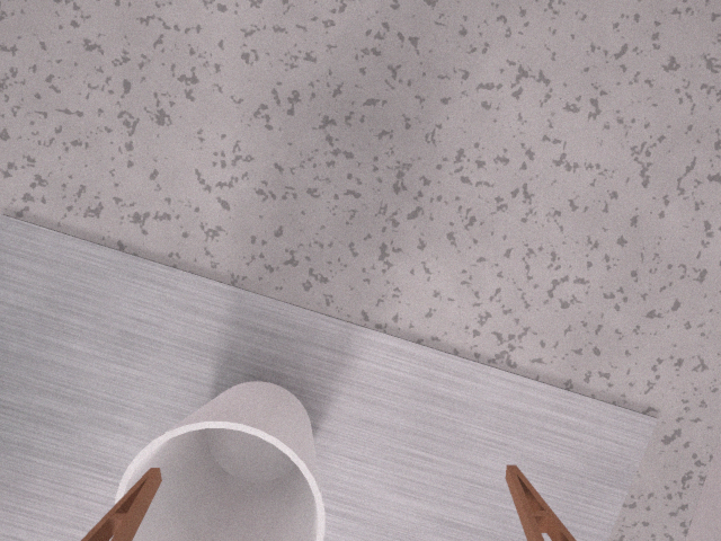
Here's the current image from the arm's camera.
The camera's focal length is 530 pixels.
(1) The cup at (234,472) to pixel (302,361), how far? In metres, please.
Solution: 0.078 metres
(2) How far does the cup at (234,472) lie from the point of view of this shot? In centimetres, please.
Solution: 31.0 centimetres
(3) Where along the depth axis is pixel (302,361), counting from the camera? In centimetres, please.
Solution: 30.5 centimetres
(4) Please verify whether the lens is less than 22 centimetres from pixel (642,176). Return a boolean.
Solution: false
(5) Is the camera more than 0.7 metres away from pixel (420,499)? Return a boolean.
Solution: false
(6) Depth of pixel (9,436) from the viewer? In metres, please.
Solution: 0.311 metres
